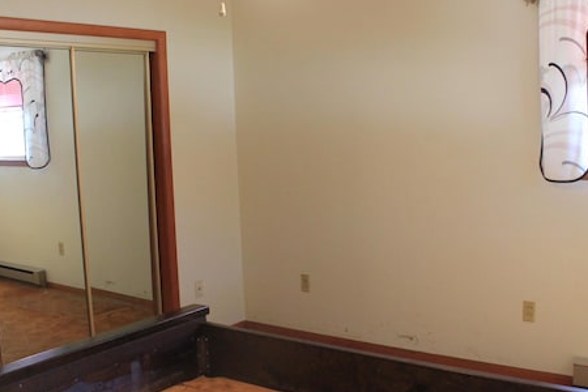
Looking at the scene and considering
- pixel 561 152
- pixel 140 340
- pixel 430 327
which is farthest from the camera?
pixel 430 327

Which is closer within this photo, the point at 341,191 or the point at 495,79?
the point at 495,79

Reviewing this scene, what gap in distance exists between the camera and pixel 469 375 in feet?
4.16

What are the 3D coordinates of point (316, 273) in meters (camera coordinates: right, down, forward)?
(0.15, 0.49, 3.84)

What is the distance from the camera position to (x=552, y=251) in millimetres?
3018

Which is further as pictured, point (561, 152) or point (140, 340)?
point (561, 152)

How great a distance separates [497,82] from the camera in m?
3.06

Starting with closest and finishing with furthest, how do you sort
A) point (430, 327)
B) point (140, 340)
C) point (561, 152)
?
point (140, 340) < point (561, 152) < point (430, 327)

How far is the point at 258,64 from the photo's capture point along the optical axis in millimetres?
3928

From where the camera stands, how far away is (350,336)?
374 centimetres

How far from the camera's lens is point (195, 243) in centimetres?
392

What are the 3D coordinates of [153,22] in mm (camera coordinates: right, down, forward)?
(-835, -1033, 3602)

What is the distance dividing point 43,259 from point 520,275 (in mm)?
2560

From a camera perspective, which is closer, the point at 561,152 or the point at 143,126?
the point at 561,152

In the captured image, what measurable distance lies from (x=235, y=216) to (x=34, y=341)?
4.74ft

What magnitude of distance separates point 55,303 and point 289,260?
1.41m

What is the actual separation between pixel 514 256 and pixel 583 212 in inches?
16.6

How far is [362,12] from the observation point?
3452 mm

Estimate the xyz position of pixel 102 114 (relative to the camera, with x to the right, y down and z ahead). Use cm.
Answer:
(-110, -47, 351)

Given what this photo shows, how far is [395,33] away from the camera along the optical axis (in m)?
3.35

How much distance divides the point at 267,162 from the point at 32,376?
2.73m

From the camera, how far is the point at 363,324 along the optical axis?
12.1ft

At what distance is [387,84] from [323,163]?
2.11 feet
